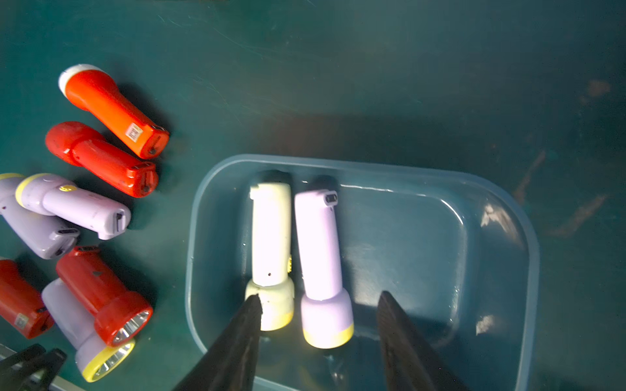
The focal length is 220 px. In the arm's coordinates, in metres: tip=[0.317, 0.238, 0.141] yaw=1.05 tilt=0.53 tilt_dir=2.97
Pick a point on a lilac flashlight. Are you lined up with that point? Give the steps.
Lilac flashlight: pixel (318, 243)
Going straight down, the gripper lands at: (336, 252)
Offset right in the picture: about -0.014 m
Offset up in the picture: about 0.008 m
Picture right, in the arm's axes = (cos(yaw), sin(yaw)) = (cos(1.05), sin(1.05)) = (0.498, 0.867)
Picture up, in the arm's axes = (-sin(yaw), cos(yaw)) = (-0.867, 0.498)
Move = offset right * picture right + offset up * picture up = -0.014 * (0.498, 0.867) + 0.008 * (-0.867, 0.498) = (-0.014, -0.008) m
New position = tip + move = (0.317, 0.238) + (-0.014, -0.008) = (0.303, 0.230) m
Length of the move = sqrt((-0.014)^2 + (-0.008)^2) = 0.016 m
Lined up (within 0.02 m)? 0.016 < 0.02, so yes
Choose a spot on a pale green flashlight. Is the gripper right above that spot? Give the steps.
Pale green flashlight: pixel (273, 237)
Going straight down, the gripper lands at: (336, 252)
Offset right in the picture: about -0.057 m
Offset up in the picture: about 0.011 m
Picture right, in the arm's axes = (cos(yaw), sin(yaw)) = (cos(1.05), sin(1.05)) = (0.498, 0.867)
Picture up, in the arm's axes = (-sin(yaw), cos(yaw)) = (-0.867, 0.498)
Move = offset right * picture right + offset up * picture up = -0.057 * (0.498, 0.867) + 0.011 * (-0.867, 0.498) = (-0.038, -0.044) m
New position = tip + move = (0.317, 0.238) + (-0.038, -0.044) = (0.279, 0.194) m
Length of the move = sqrt((-0.038)^2 + (-0.044)^2) = 0.058 m
Lined up (within 0.02 m)? 0.058 >= 0.02, so no
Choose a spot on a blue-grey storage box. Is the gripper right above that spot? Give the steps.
Blue-grey storage box: pixel (529, 237)
Going straight down, the gripper lands at: (336, 252)
Offset right in the picture: about 0.121 m
Offset up in the picture: about 0.024 m
Picture right, in the arm's axes = (cos(yaw), sin(yaw)) = (cos(1.05), sin(1.05)) = (0.498, 0.867)
Picture up, in the arm's axes = (-sin(yaw), cos(yaw)) = (-0.867, 0.498)
Move = offset right * picture right + offset up * picture up = 0.121 * (0.498, 0.867) + 0.024 * (-0.867, 0.498) = (0.039, 0.117) m
New position = tip + move = (0.317, 0.238) + (0.039, 0.117) = (0.356, 0.355) m
Length of the move = sqrt(0.039^2 + 0.117^2) = 0.123 m
Lined up (within 0.02 m)? 0.123 >= 0.02, so no
